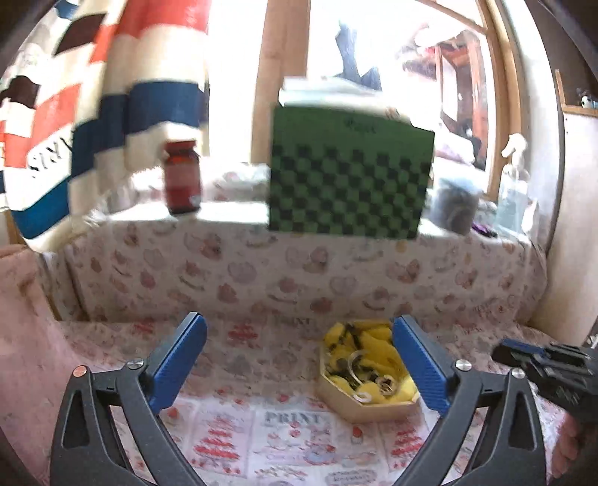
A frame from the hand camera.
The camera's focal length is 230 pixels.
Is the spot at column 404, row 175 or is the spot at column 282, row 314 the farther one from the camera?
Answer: The spot at column 282, row 314
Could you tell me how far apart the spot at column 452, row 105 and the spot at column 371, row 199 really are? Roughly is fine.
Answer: Roughly 1085 millimeters
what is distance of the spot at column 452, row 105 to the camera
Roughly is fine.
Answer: Roughly 763 millimeters
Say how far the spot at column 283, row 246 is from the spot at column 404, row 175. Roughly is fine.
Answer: Roughly 161 millimeters
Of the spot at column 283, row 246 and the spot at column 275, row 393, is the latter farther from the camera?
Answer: No
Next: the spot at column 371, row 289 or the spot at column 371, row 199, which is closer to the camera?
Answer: The spot at column 371, row 199
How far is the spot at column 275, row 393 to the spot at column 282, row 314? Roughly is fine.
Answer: Roughly 127 millimeters
